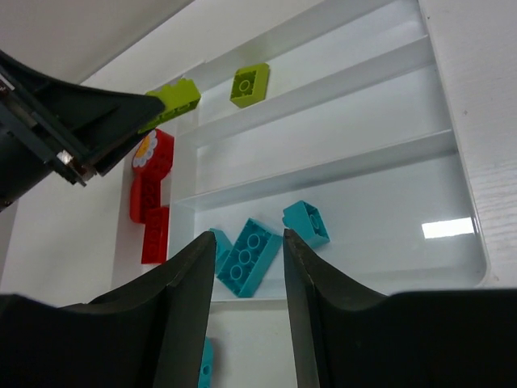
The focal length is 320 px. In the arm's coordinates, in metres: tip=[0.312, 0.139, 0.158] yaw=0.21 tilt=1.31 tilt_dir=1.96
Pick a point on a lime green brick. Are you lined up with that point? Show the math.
Lime green brick: at (250, 80)
Where the gripper would land, going straight down: (349, 272)
Error right in the image ≈ -0.074 m
Error up in the image ≈ 0.208 m
Image right, in the arm's axes = (cos(yaw), sin(yaw)) = (cos(0.21), sin(0.21)) = (0.978, 0.208)
Image up, in the arm's axes = (-sin(yaw), cos(yaw)) = (-0.208, 0.978)
Move = error right · image right + error up · image up = -0.074 · (0.978, 0.208) + 0.208 · (-0.208, 0.978) = (-0.116, 0.188) m
Target = tip + move = (0.312, 0.139) + (-0.116, 0.188) = (0.196, 0.327) m
Length of the move = √((-0.116)² + 0.188²) = 0.221 m
Lined up (within 0.02 m)? 0.221 ≥ 0.02, so no
